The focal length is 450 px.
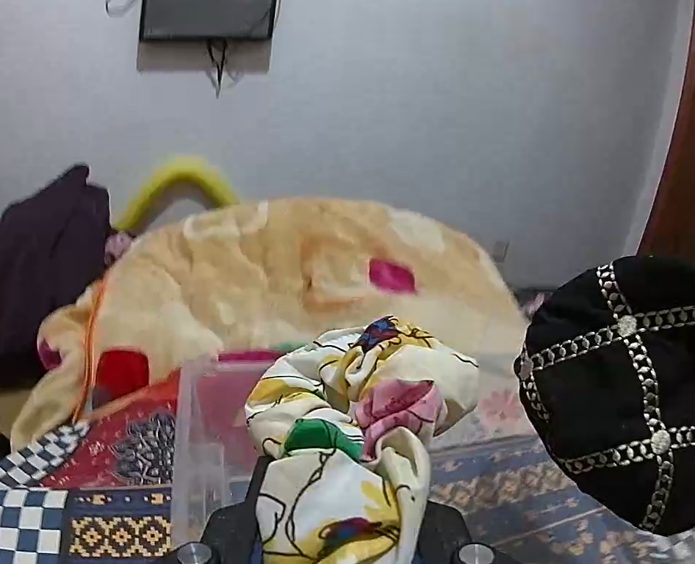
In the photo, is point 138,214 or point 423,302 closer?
point 423,302

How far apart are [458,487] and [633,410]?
146mm

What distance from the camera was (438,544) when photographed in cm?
7.8

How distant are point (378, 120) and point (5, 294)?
1.26m

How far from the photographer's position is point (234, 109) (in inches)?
52.98

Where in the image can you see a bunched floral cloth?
(354, 463)

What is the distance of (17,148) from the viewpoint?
1148 millimetres

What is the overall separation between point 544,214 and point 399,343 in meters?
1.96

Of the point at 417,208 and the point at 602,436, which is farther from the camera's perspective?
the point at 417,208

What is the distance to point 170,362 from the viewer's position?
0.53 metres

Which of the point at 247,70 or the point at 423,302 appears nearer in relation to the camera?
the point at 423,302

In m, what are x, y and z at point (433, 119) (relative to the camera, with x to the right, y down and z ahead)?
(0.307, -0.595, 1.541)

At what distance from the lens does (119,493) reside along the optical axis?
214mm

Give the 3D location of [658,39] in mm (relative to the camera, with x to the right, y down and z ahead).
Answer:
(1482, -1260, 1572)

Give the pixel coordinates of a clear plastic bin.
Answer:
(200, 440)

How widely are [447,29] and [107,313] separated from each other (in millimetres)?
1420

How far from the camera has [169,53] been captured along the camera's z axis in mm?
1199

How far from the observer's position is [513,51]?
4.856 ft

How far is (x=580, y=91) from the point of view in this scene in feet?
5.32
